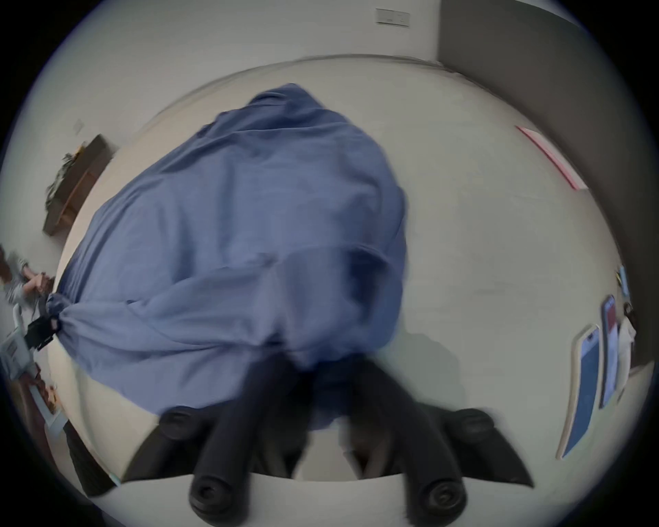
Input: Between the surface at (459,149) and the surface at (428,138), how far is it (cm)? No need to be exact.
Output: 4 cm
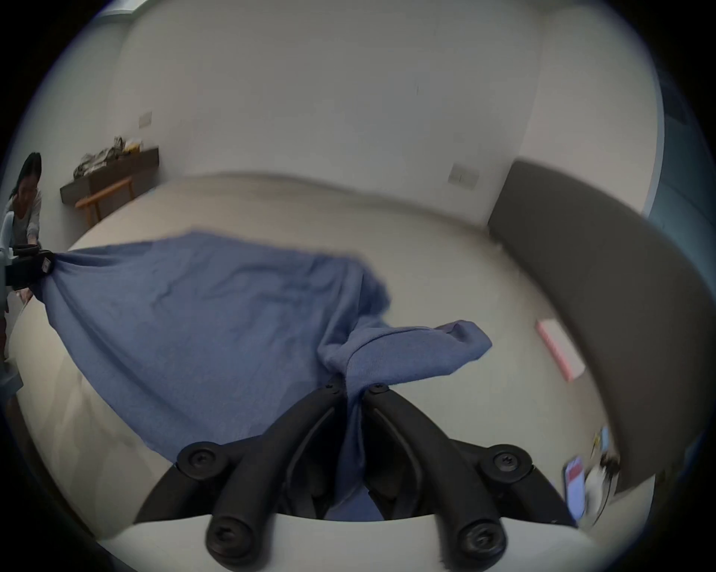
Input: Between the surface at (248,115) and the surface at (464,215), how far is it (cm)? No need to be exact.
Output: 138 cm
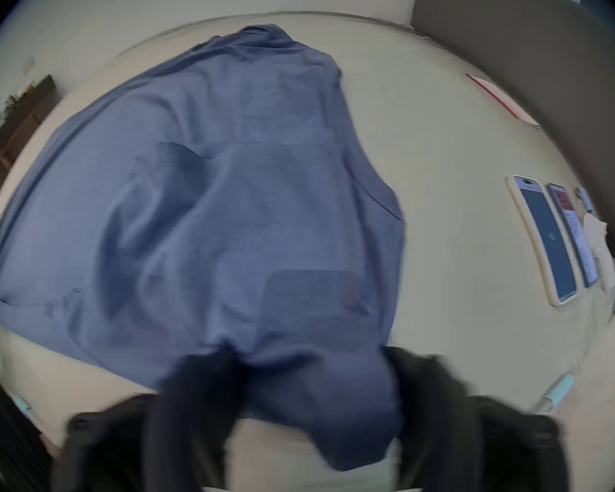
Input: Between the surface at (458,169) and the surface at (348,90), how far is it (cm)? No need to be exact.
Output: 17 cm
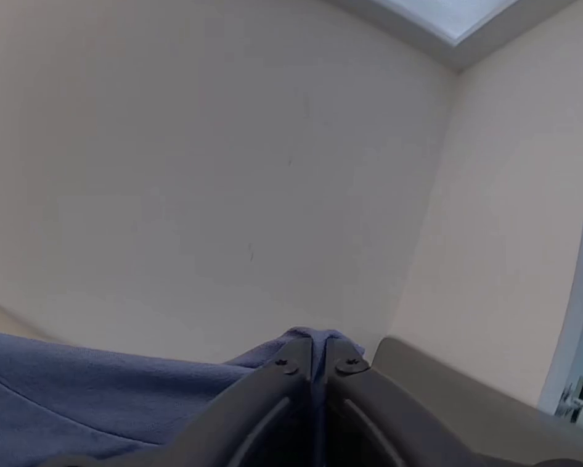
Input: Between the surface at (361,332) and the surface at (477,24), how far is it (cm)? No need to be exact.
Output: 149 cm
